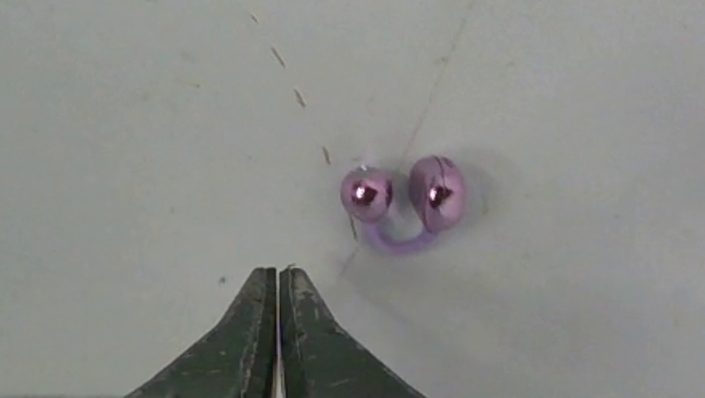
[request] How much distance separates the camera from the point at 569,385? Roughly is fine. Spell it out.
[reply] two hundred seven millimetres
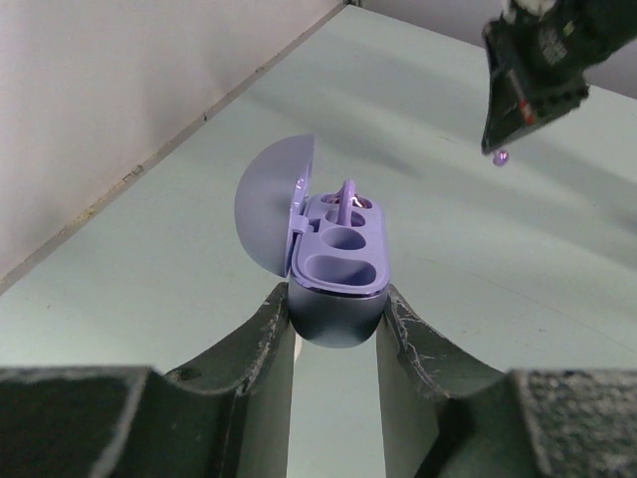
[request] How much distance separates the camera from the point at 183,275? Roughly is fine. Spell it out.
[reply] four hundred ninety-four millimetres
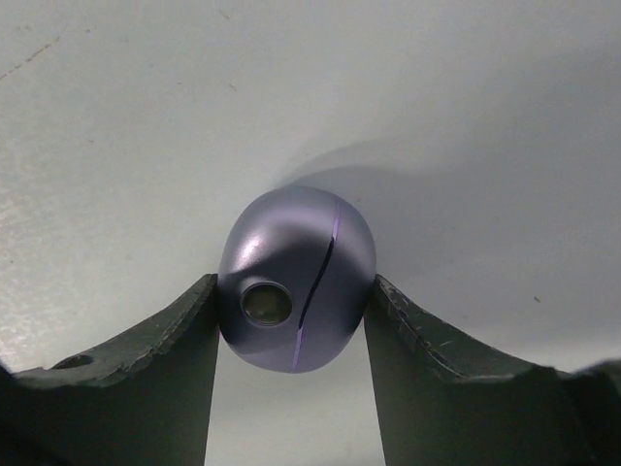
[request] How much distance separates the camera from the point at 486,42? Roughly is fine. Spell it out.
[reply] one hundred nineteen millimetres
